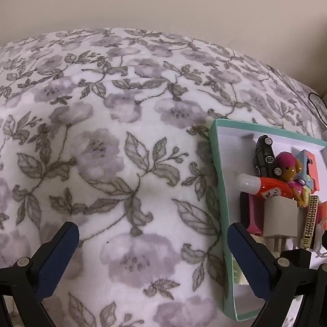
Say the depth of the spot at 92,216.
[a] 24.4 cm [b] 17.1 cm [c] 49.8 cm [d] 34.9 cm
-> [b]
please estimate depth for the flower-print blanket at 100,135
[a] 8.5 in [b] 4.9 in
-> [a]
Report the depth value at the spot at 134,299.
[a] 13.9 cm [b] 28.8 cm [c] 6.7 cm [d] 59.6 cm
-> [a]
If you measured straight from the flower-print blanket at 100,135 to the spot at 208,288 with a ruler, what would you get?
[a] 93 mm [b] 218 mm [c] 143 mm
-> [b]
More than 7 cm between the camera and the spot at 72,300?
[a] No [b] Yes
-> [b]
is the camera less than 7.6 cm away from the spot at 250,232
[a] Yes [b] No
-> [b]
